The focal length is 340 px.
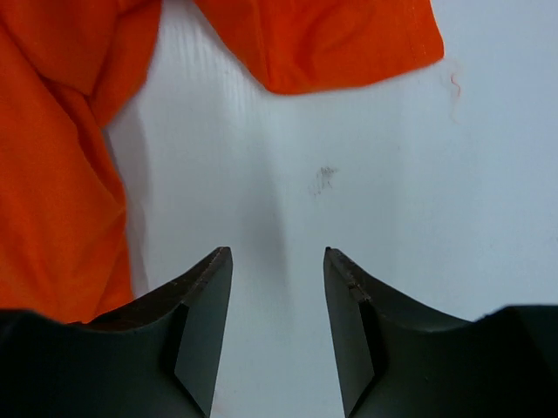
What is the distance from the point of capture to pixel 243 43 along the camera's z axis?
0.188m

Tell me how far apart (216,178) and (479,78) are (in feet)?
0.637

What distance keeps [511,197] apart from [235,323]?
0.240 meters

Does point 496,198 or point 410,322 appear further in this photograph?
point 496,198

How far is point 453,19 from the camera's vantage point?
220 mm

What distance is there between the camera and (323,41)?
19.2 centimetres

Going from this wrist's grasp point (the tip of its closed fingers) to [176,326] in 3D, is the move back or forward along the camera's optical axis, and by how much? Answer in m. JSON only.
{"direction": "back", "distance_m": 0.073}

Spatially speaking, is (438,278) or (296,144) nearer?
(296,144)

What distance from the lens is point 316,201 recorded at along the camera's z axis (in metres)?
0.237

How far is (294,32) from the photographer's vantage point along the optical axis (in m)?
0.192

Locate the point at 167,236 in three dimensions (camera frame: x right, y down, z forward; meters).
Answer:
(-0.069, 0.018, 0.220)

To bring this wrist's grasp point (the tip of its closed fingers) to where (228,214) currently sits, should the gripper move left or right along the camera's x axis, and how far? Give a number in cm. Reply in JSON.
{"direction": "left", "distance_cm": 3.1}

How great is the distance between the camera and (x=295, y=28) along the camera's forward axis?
192mm

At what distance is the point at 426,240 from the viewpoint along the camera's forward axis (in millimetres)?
269

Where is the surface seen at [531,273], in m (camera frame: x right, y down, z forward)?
(0.232, 0.060, 0.308)

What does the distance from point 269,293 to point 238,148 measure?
0.107m

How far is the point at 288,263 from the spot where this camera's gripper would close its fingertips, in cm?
10.0

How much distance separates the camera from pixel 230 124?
0.208 m

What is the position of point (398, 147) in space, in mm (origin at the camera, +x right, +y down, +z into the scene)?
(86, -42, 239)

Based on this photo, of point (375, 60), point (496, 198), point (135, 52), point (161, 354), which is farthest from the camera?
point (496, 198)

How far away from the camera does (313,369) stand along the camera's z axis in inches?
11.14

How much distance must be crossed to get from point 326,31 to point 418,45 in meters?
0.063

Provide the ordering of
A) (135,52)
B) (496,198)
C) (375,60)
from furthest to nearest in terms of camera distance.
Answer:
(496,198) → (375,60) → (135,52)

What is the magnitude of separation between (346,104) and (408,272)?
14.3 centimetres

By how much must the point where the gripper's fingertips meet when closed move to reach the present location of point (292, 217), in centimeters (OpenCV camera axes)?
(1.1, -1.4, 8.8)

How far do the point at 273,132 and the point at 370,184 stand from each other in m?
0.079

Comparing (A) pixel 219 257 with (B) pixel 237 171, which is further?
(B) pixel 237 171
